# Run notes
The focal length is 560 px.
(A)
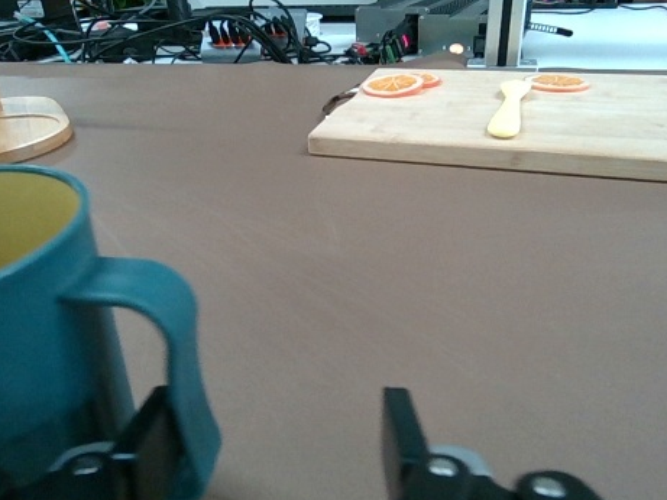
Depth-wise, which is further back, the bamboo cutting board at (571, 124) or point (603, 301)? bamboo cutting board at (571, 124)
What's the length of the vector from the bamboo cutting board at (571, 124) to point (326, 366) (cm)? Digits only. 30.9
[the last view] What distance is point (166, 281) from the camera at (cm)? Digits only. 13.6
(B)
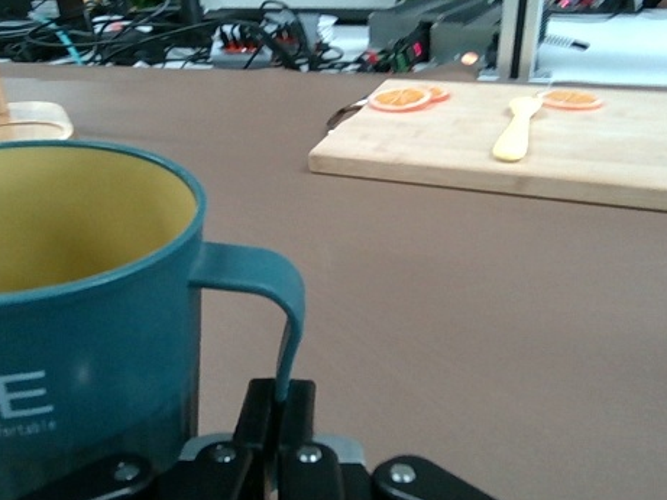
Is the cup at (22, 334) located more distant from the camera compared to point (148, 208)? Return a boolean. False
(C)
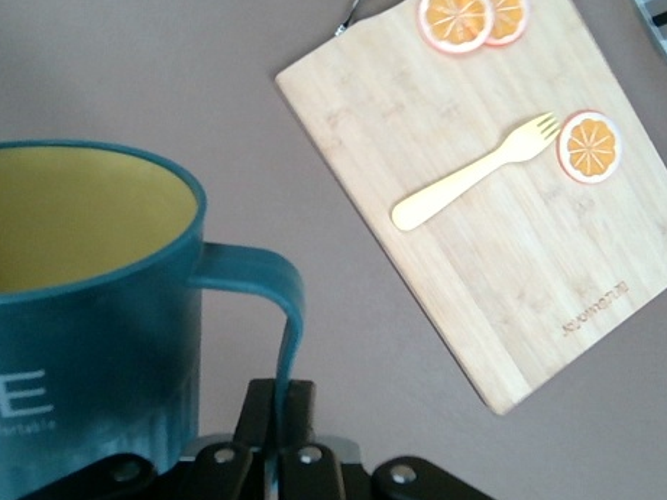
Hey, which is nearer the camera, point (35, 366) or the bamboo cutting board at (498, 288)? point (35, 366)
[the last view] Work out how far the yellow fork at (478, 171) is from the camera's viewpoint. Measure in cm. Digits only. 44.3
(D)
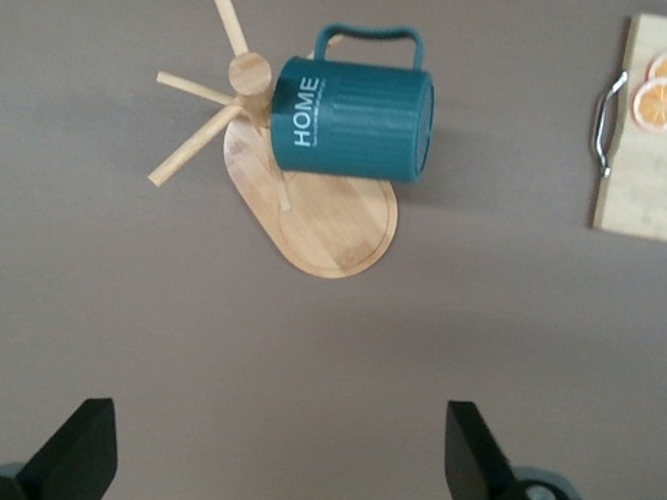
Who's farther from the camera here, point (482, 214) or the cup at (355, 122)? point (482, 214)
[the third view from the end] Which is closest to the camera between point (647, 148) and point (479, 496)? point (479, 496)
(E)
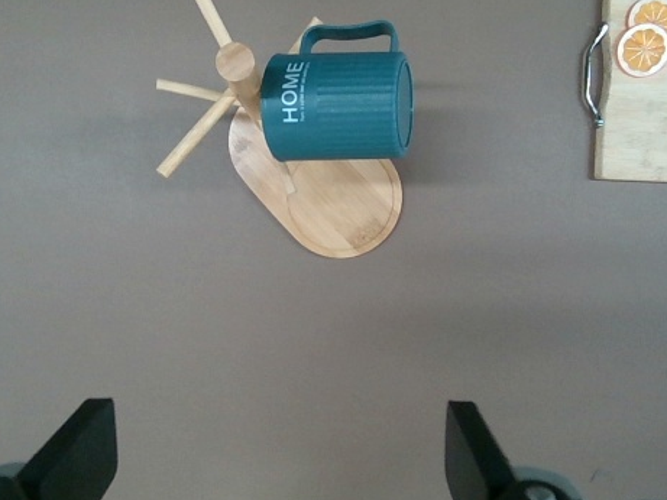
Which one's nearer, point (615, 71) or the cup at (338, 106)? cup at (338, 106)
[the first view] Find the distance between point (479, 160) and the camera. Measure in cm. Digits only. 39.9
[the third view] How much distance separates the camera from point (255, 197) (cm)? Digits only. 43.3
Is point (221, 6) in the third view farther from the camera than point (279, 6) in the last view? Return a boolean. False
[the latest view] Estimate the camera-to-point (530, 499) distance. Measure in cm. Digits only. 10.7
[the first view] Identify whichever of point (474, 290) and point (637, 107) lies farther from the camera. point (637, 107)
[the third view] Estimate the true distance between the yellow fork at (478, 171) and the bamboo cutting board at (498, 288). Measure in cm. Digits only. 9.7
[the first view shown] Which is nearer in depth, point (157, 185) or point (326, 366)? point (326, 366)
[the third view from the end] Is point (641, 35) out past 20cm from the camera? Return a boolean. True
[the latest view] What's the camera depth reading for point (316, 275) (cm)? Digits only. 64.3
